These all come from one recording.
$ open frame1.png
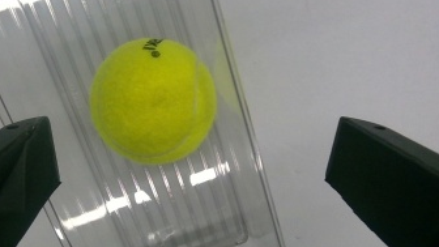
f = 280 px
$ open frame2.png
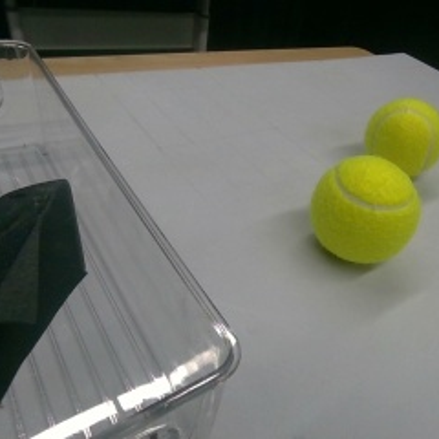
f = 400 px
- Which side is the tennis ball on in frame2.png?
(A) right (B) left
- (A)
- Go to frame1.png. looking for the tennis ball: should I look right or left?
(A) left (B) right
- (A)
